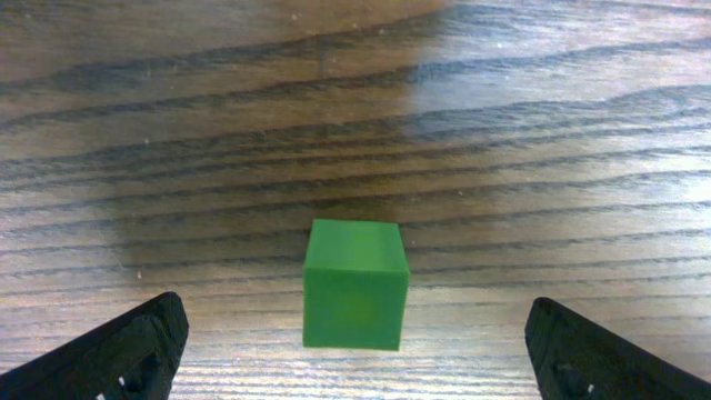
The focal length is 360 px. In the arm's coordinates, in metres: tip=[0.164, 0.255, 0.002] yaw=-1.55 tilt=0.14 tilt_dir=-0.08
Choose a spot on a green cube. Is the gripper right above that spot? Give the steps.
Green cube: pixel (357, 271)
Going straight down, the gripper lands at: (354, 315)
Error right in the image ≈ 0.000 m
Error up in the image ≈ 0.018 m
Image right, in the arm's axes = (cos(yaw), sin(yaw)) = (cos(-1.55), sin(-1.55)) = (0.021, -1.000)
Image up, in the arm's axes = (-sin(yaw), cos(yaw)) = (1.000, 0.021)
Move = error right × image right + error up × image up = 0.000 × (0.021, -1.000) + 0.018 × (1.000, 0.021) = (0.018, 0.000) m
Goal = tip + move = (0.164, 0.255) + (0.018, 0.000) = (0.182, 0.255) m
Distance to move = √(0.018² + 0.000²) = 0.018 m
Lined up (within 0.02 m)? 0.018 < 0.02, so yes
